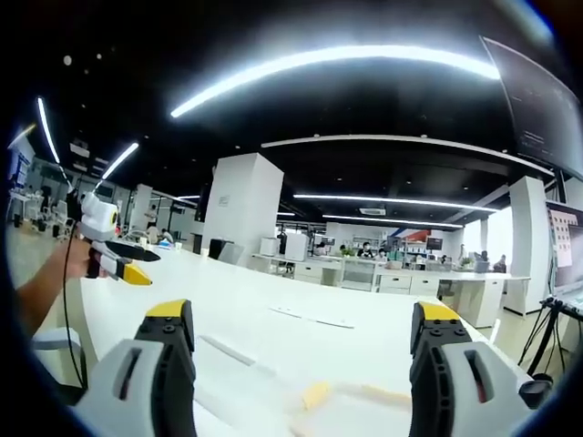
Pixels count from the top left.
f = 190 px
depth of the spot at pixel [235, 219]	3.273 m
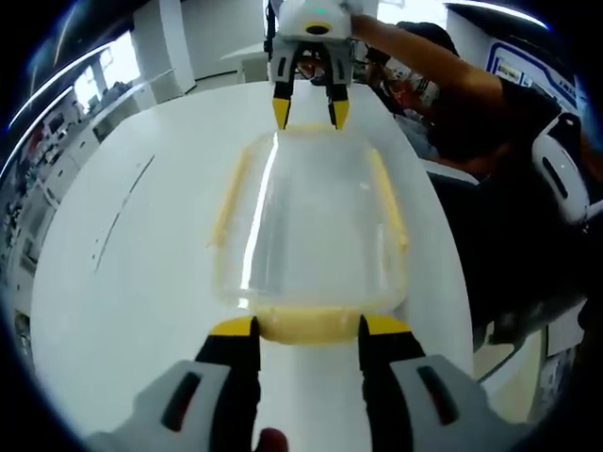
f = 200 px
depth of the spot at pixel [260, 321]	0.111 m
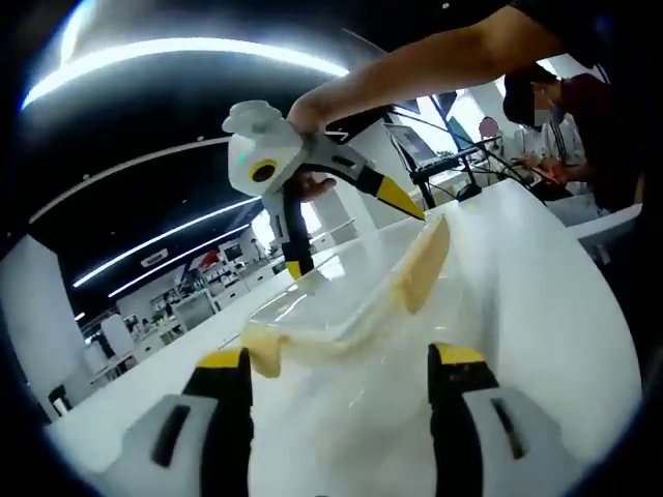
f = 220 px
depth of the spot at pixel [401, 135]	0.846 m
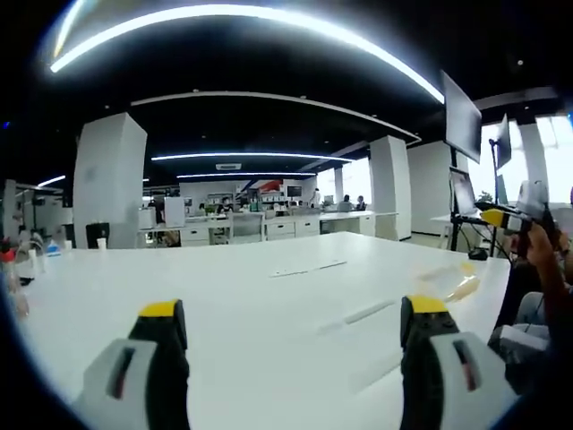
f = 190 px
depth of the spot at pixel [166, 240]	3.751 m
